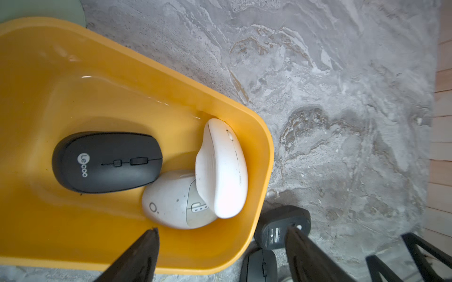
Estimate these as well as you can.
the shallow mustard-yellow plastic storage box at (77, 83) left/right of gripper	Left
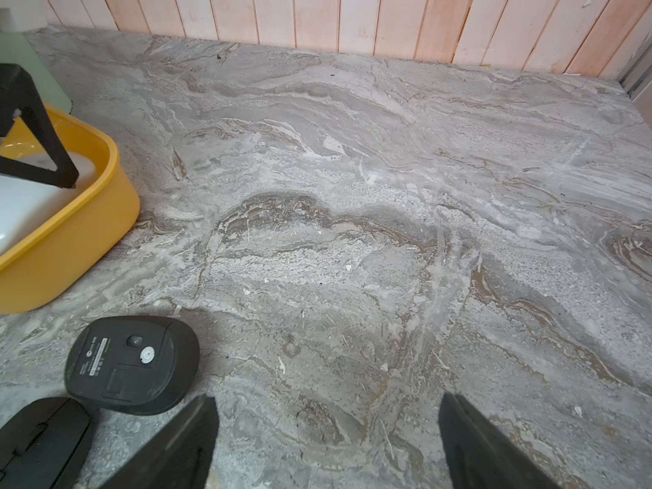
the mouse at (26, 466) left/right of gripper	Left
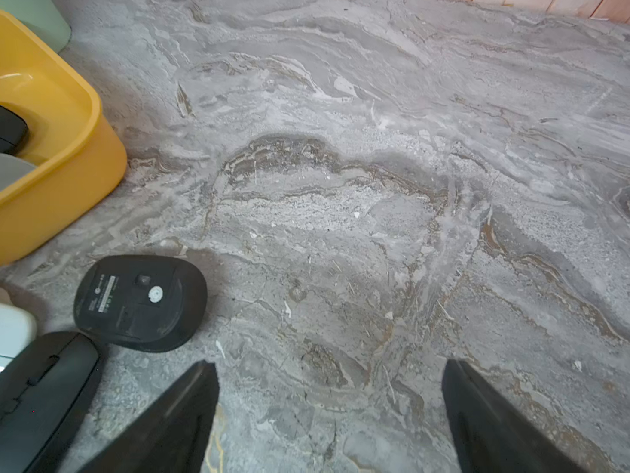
the black mouse at (15, 431) left/right of gripper	Left
